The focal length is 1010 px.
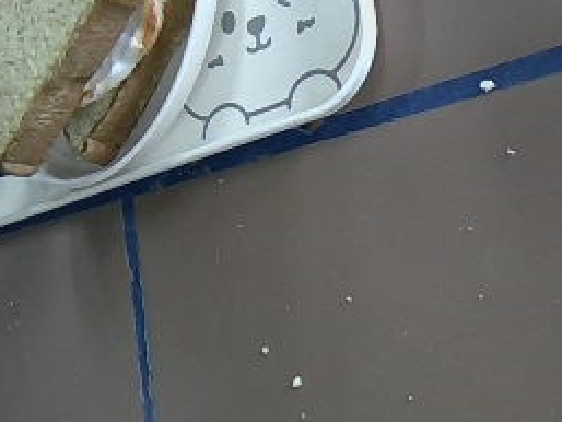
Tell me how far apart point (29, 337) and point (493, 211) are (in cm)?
31.7

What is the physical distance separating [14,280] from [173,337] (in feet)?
0.466

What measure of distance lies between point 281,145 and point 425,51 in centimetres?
8.7

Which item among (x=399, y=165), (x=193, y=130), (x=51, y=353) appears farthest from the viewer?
(x=51, y=353)

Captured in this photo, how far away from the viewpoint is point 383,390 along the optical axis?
41.9 centimetres

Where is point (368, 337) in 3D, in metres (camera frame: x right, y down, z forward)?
(0.037, 0.054, 0.426)

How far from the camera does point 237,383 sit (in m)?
0.479

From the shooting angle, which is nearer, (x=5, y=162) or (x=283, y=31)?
(x=283, y=31)

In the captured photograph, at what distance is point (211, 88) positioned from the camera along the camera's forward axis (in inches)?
19.43

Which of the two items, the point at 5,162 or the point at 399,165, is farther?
the point at 5,162

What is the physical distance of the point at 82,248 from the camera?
564mm

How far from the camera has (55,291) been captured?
57.9cm

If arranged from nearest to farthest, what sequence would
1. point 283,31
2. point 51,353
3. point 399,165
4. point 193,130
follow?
point 399,165 → point 283,31 → point 193,130 → point 51,353

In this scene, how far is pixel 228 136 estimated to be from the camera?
48.1 centimetres

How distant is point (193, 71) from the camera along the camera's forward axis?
0.499m

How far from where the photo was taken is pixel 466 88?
0.397 meters

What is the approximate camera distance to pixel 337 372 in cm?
43.7

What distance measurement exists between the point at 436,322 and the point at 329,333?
0.189 ft

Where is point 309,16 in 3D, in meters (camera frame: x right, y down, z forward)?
(0.013, -0.085, 0.452)

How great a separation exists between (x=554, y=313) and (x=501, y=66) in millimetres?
97

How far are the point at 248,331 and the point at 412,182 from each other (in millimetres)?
115

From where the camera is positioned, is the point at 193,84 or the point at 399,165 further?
the point at 193,84

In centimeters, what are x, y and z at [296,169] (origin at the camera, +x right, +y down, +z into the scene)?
(0.7, -1.8, 45.8)
